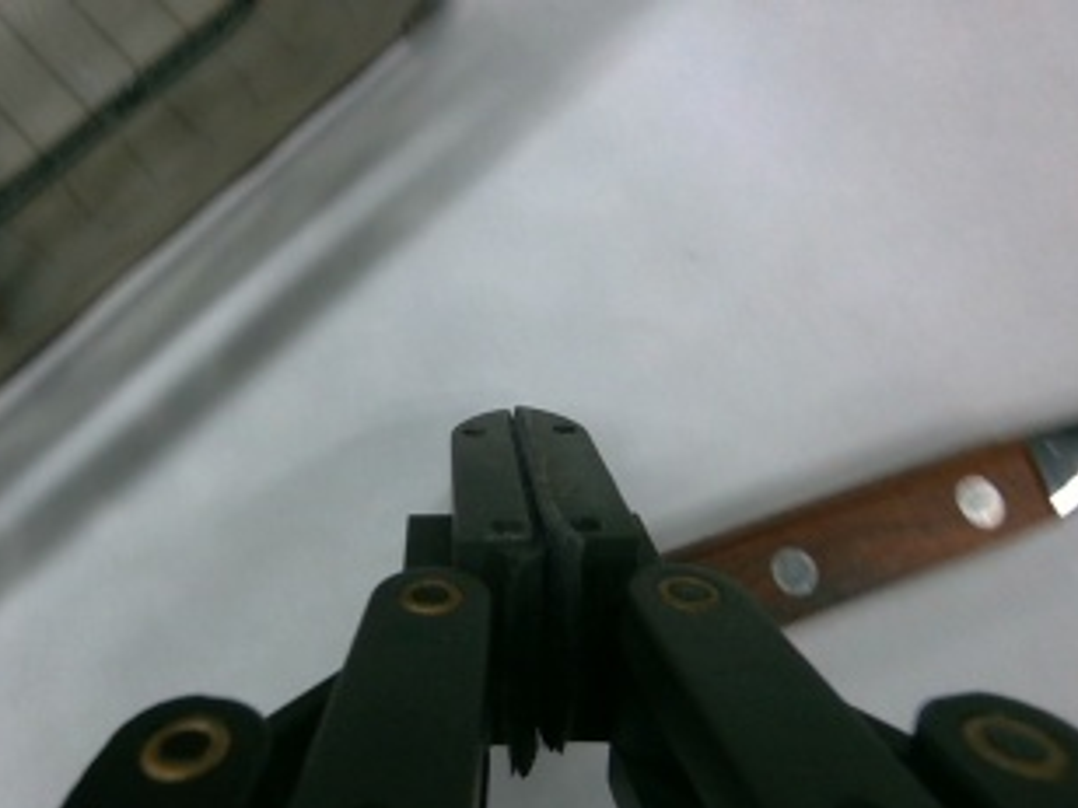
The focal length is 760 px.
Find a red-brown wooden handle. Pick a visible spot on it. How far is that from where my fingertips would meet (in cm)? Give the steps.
Where the fingertips would meet: at (515, 470), depth ≈ 11.4 cm
Red-brown wooden handle: at (880, 533), depth ≈ 10.4 cm
Forward = object depth - fingertip depth = 10.4 - 11.4 = -1.0 cm
Right of the fingertips ≈ 5.0 cm
Down from the fingertips ≈ 0.8 cm
Straight-line distance = √(forward² + right² + down²) = √((-1.0)² + 5.0² + 0.8²) = 5.2 cm
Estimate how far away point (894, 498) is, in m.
0.105
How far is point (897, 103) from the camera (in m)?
0.120
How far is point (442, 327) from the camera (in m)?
0.117
